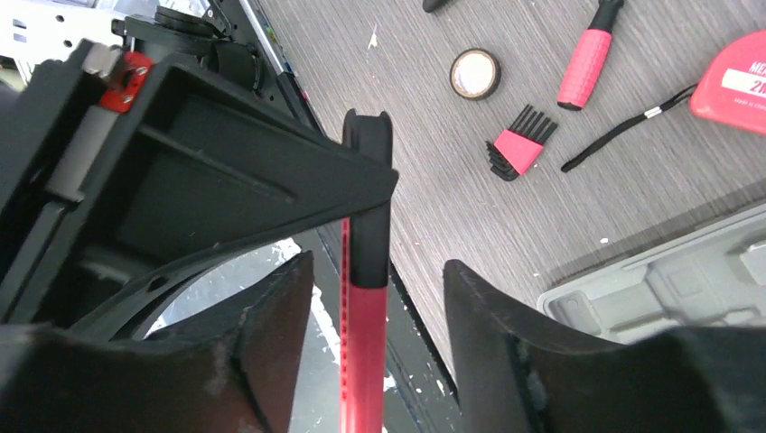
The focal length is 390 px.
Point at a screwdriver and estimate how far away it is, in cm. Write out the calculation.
Position in the image: (589, 58)
Endpoints: (577, 47), (605, 59)
Size in pixels = sqrt((605 - 577)^2 + (59 - 47)^2) = 30 px
Physical size ≈ 2.1 cm
Distance = focal length * physical size / size in pixels = 390 * 2.1 / 30 = 27.3 cm
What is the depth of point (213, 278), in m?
0.55
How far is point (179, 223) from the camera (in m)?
0.12
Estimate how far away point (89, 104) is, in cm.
11.0
